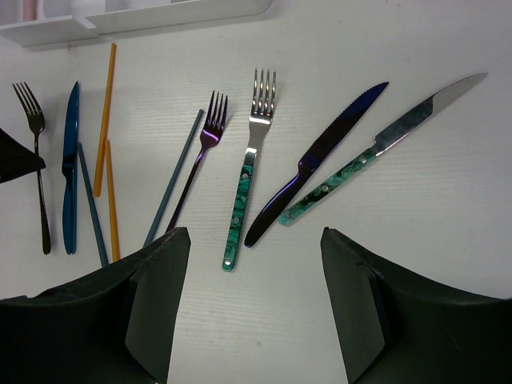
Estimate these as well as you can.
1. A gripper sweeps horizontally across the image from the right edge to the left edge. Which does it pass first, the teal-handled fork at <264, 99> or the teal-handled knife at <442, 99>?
the teal-handled knife
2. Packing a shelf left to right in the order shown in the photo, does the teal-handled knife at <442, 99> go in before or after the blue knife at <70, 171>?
after
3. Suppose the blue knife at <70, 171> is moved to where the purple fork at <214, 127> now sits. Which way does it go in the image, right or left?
right
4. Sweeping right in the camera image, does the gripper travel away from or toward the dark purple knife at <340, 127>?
toward
